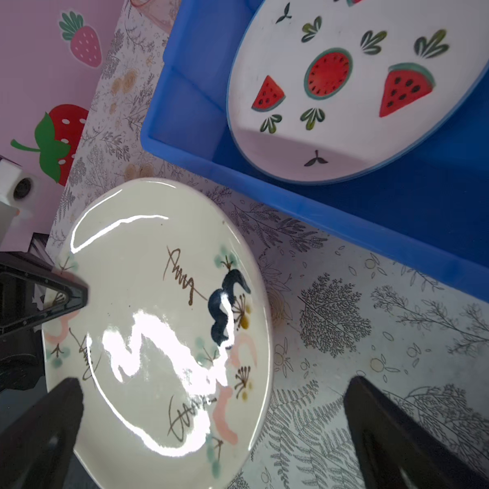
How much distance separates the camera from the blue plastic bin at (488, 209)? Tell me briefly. 178 millimetres or so.
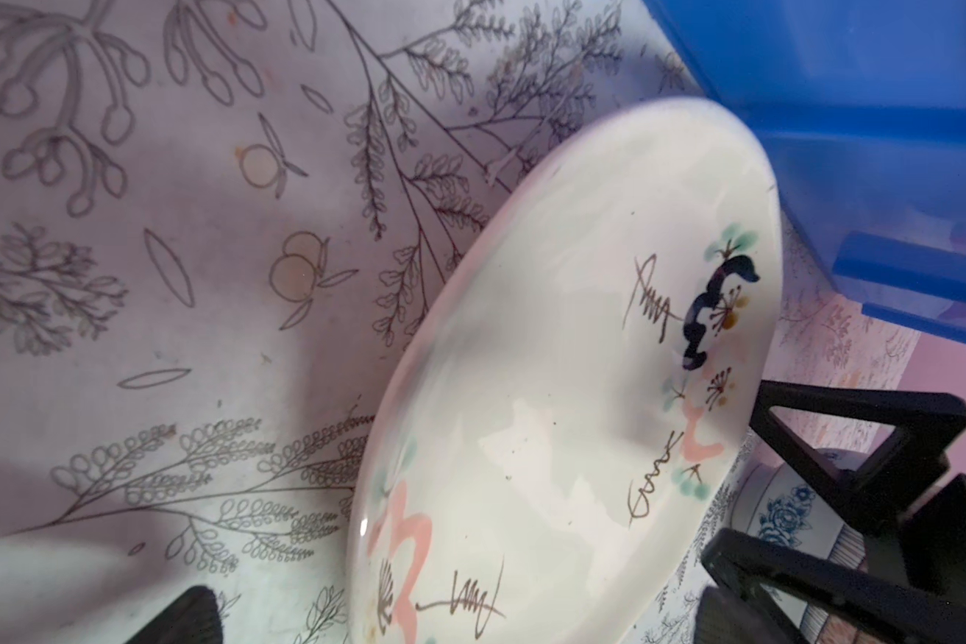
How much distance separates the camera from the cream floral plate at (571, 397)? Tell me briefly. 162 millimetres or so.
